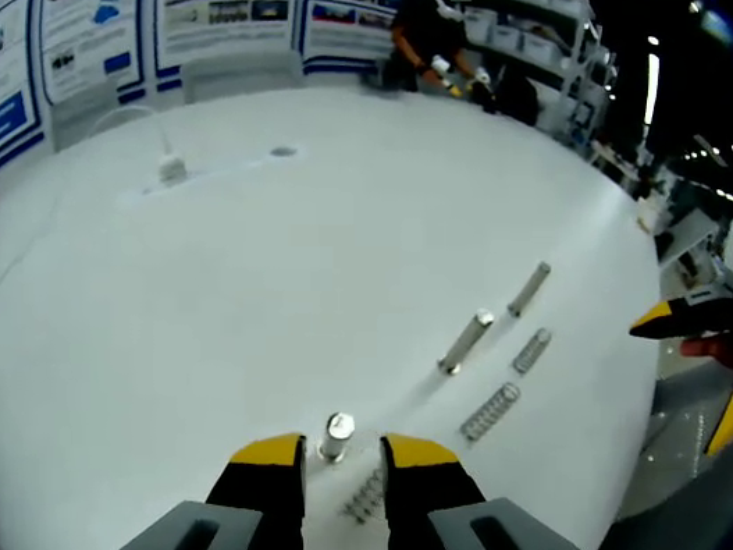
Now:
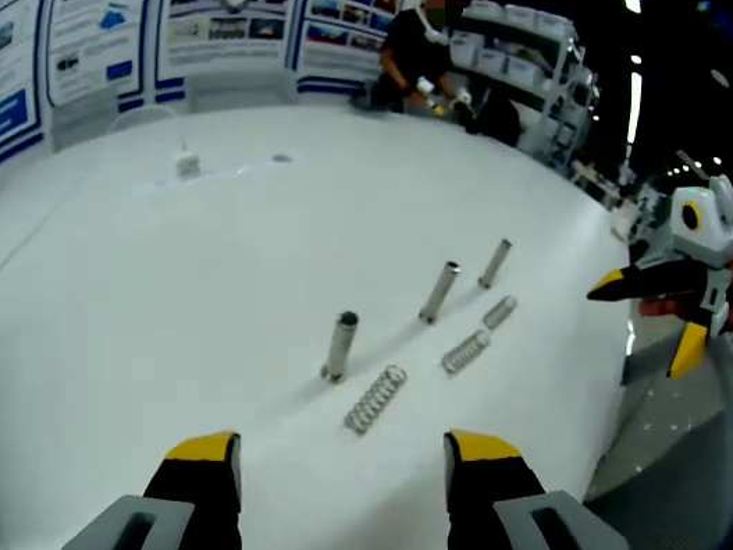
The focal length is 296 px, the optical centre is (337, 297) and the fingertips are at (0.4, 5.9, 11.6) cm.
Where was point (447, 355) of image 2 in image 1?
[468, 421]
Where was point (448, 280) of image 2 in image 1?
[478, 332]
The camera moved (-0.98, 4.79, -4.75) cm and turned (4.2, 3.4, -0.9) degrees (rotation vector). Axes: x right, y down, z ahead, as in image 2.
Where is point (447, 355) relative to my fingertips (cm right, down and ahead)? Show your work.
Match in image 1: (468, 421)
Lens distortion: too large to triangulate
Estimated depth ≈ 21.1 cm
Right of the camera ≈ 8.4 cm
Down from the camera ≈ 4.4 cm
From the fingertips = (right, down, depth) - fingertips = (8.4, 4.4, 21.1) - (0.4, 5.9, 11.6) = (8.0, -1.5, 9.5) cm
Is that point where the fingertips would close? no
